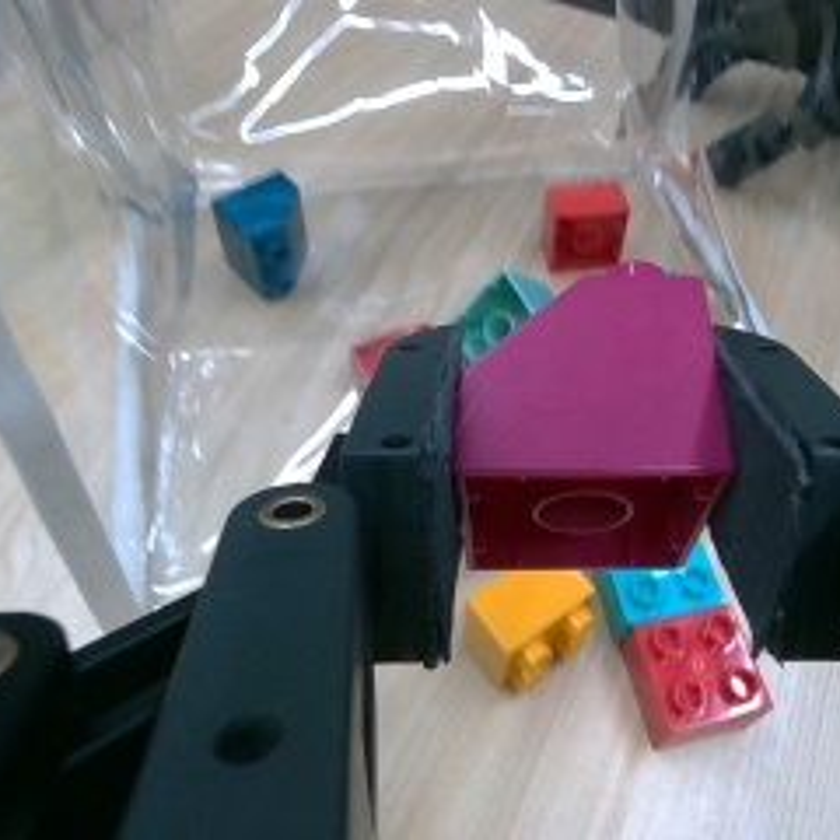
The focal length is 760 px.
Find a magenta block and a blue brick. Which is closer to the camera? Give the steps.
Magenta block: pixel (593, 442), depth ≈ 10.2 cm
Blue brick: pixel (260, 211), depth ≈ 28.4 cm
Comparison: 10.2 < 28.4
Answer: magenta block
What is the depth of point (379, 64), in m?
0.414
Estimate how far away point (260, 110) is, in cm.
37.9
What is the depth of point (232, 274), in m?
0.309
